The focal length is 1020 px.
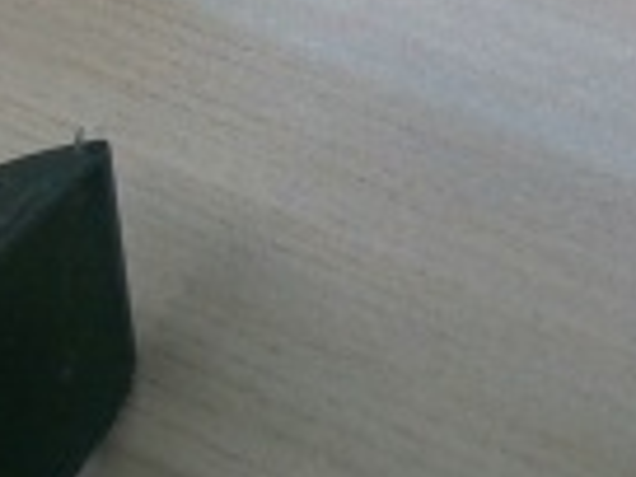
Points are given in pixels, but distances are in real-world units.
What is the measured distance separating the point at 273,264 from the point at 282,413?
0.015 metres

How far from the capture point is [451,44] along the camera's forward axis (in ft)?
0.365

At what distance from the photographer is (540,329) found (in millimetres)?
98

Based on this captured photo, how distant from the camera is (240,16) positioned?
0.385ft

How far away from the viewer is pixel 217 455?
10.0 centimetres

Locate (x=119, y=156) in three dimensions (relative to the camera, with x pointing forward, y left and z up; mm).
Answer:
(113, 20, 9)

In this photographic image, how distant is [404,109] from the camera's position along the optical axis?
0.109 m

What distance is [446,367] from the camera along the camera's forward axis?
99 millimetres

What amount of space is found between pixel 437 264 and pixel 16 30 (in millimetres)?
56

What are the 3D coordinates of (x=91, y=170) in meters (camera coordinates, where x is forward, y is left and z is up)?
(0.078, 0.016, 0.005)

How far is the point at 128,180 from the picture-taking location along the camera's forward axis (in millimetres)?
113

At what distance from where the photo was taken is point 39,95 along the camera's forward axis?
118 millimetres

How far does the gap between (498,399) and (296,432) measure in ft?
0.062

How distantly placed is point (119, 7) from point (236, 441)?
0.052 m

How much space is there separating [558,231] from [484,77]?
0.020 m

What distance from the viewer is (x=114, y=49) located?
119 millimetres

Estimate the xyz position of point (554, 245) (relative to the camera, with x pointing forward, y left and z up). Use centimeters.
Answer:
(10.1, -2.4, -0.1)
